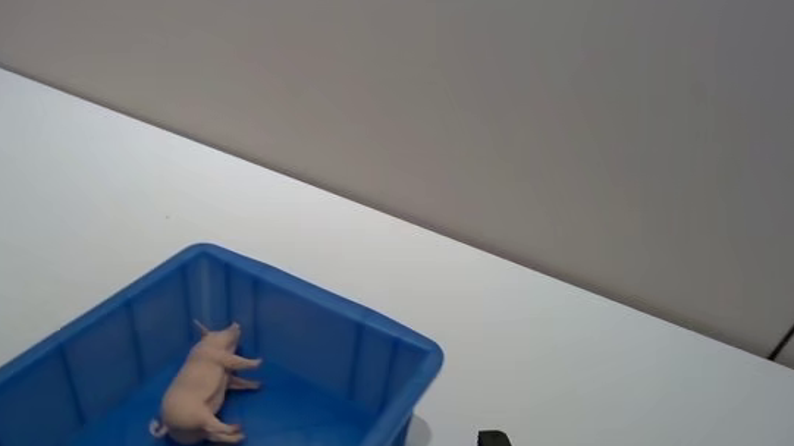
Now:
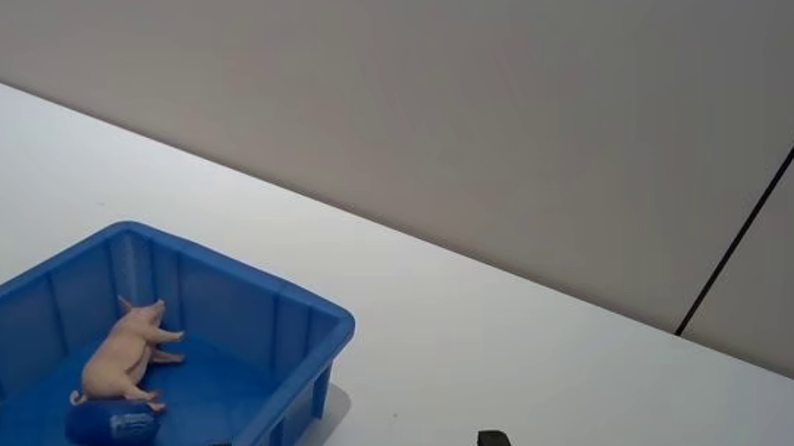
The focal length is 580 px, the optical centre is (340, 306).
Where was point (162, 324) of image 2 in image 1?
[238, 350]
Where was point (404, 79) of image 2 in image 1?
[483, 89]
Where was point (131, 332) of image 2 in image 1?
[208, 359]
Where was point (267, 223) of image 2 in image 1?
[336, 238]
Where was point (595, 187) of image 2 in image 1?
[691, 202]
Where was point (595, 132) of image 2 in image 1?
[694, 145]
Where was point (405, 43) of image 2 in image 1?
[486, 51]
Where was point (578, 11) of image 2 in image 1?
[683, 14]
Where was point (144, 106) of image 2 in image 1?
[208, 116]
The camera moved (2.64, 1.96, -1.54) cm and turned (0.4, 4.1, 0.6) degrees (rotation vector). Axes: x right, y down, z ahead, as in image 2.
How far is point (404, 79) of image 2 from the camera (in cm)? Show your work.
Same point in image 1: (483, 89)
Lens distortion: small
With the camera's turn undone = (483, 89) rotated by (-0.4, -4.1, -0.6) degrees = (437, 96)
Shift in x = 437 − 404 = 33 px
Pixels from centre = 437 − 340 = 97 px
Depth = (focal length × move right − pixels from centre × move ahead) / shift = (580 × 2.64 − 97 × (-1.54)) / 33 = (1531.2 − (-149.38)) / 33 = 1680.58 / 33 = 50.9 cm
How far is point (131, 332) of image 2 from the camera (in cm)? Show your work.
Same point in image 1: (208, 359)
Lens distortion: small
With the camera's turn undone = (208, 359) rotated by (-0.4, -4.1, -0.6) degrees = (164, 366)
Shift in y = 366 − 332 = 34 px
Pixels from centre = 366 − 306 = 60 px
Depth = (focal length × move down − pixels from centre × move ahead) / shift = (580 × 1.96 − 60 × (-1.54)) / 34 = (1136.8 − (-92.4)) / 34 = 1229.2 / 34 = 36.2 cm
